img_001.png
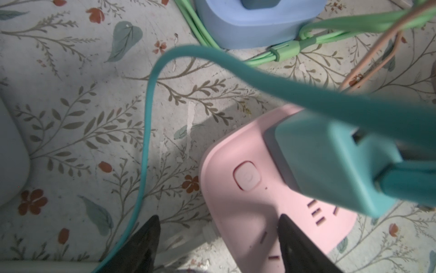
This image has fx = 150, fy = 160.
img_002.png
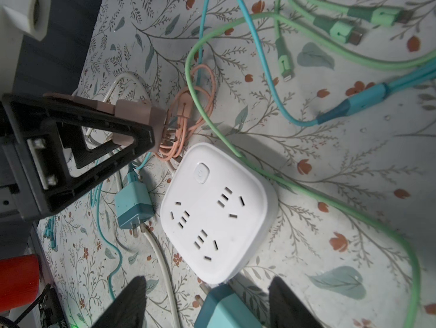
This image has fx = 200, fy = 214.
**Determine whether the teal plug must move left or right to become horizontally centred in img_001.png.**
Left

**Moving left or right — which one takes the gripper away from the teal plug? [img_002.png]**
Right

